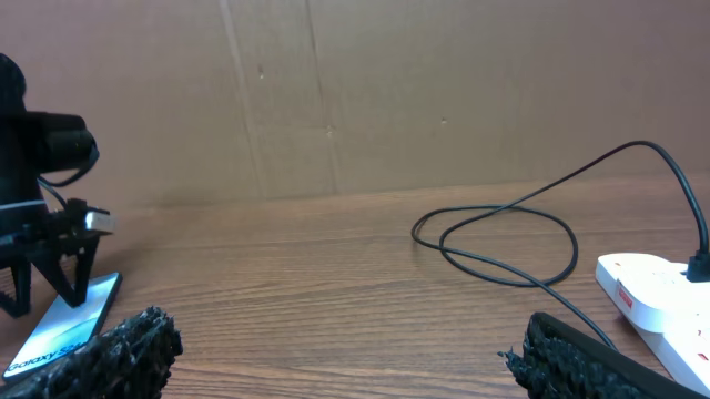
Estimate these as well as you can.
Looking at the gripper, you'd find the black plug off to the right in this shot.
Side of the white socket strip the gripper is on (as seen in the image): left
